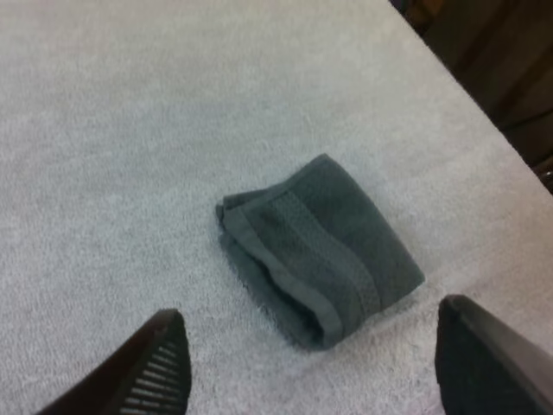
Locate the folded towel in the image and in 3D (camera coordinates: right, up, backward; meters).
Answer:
(324, 246), at (0.028, -0.024, -0.416)

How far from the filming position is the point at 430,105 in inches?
22.34

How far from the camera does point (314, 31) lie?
56.1cm

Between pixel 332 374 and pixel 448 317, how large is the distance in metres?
0.29

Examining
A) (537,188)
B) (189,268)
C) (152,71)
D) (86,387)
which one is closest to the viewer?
(86,387)

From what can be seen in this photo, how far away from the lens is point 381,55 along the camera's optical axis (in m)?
0.58

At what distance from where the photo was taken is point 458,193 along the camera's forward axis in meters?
0.51

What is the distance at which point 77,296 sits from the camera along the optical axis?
0.33 metres

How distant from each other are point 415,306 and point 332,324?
0.08 meters

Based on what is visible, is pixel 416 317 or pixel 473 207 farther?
pixel 473 207

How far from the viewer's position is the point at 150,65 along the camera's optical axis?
0.45 meters

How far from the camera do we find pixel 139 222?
37.4 centimetres

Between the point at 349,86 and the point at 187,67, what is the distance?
0.17m

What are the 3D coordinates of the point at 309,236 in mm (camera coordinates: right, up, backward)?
(17, -15, -415)

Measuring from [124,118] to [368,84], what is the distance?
257 mm

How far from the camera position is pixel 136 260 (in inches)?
14.11

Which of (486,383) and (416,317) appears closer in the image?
(486,383)

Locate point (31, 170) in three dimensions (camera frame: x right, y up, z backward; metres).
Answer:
(-0.177, 0.032, -0.366)
